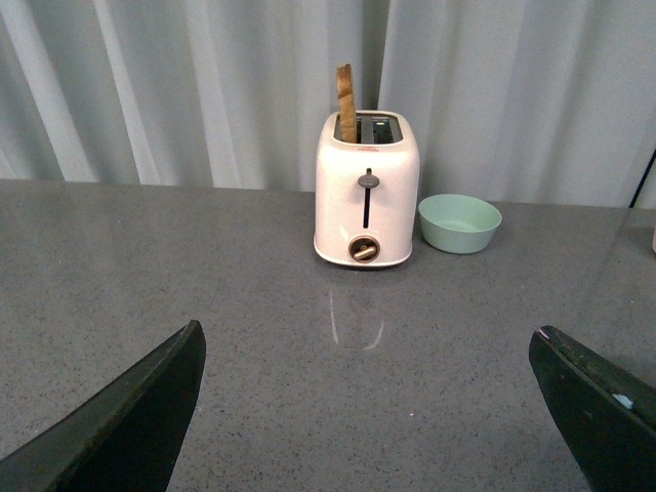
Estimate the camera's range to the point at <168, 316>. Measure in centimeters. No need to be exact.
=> About 48cm from the camera.
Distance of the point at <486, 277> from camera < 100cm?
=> Yes
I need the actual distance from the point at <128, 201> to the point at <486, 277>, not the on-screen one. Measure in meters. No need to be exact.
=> Estimated: 0.63m.
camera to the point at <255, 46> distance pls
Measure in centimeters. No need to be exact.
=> The camera is 66cm from the point at <255, 46>.
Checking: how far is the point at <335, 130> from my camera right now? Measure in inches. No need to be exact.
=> Looks like 22in.
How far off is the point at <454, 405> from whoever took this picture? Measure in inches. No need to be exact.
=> Estimated at 15in.
